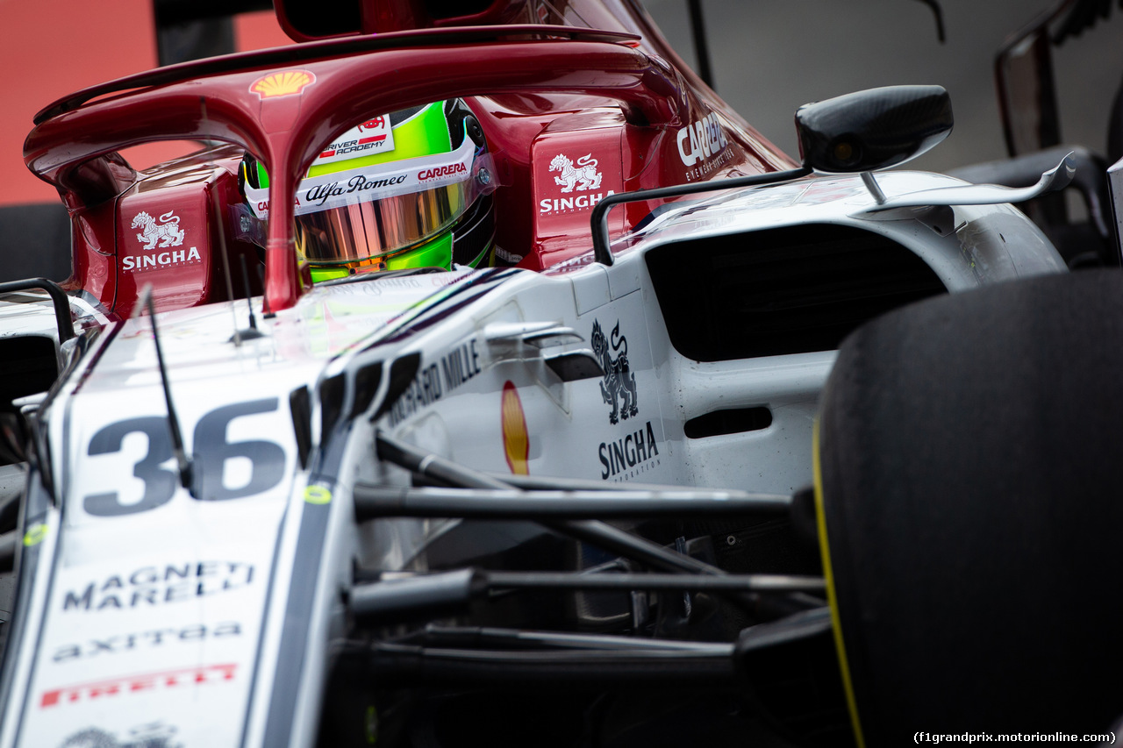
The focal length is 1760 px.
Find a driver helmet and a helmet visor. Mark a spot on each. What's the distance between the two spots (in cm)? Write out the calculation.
Driver helmet: pixel (389, 195), depth ≈ 196.1 cm
Helmet visor: pixel (383, 206), depth ≈ 195.8 cm
Gap across the image ≈ 1.3 cm
Depth gap = 196.1 - 195.8 = 0.3 cm
Straight-line distance = √(gap across the image² + depth gap²) = √(1.3² + 0.3²) = 1.3 cm
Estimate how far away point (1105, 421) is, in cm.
129.2
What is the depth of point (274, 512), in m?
1.333
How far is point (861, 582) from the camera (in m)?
1.288
